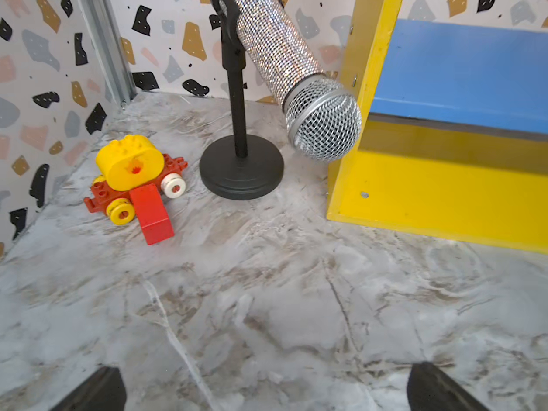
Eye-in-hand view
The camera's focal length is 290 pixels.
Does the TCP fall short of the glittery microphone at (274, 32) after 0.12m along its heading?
yes

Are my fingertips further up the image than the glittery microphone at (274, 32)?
no

